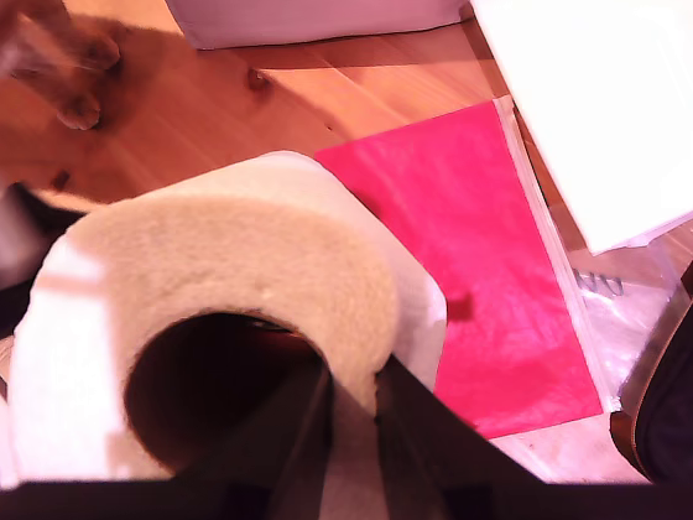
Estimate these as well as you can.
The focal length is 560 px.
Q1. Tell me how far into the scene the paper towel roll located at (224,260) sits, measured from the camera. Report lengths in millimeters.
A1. roughly 108 mm

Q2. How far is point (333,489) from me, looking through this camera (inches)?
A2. roughly 4.5 in

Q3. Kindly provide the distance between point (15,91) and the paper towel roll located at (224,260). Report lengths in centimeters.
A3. roughly 57.2 cm

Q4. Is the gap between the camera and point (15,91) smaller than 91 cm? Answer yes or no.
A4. yes

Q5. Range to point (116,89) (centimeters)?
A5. roughly 53.9 cm

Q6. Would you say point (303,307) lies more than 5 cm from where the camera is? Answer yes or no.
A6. yes

